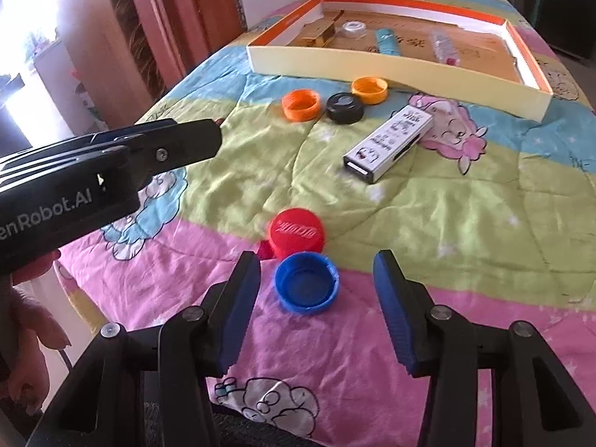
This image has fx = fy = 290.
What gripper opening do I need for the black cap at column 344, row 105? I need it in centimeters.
2.9 cm
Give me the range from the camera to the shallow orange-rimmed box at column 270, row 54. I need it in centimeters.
26.0 cm
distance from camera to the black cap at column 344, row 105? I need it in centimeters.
21.7 cm
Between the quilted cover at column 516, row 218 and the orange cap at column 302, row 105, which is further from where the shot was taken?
the orange cap
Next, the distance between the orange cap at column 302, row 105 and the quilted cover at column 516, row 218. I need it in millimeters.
184 mm
